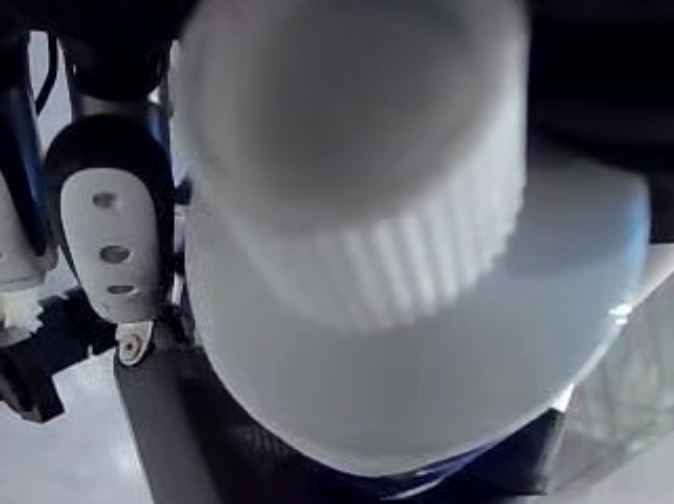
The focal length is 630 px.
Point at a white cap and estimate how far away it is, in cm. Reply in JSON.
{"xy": [351, 78], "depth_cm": 5.0}
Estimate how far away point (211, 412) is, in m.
0.122
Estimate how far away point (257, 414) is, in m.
0.074
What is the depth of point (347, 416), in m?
0.070
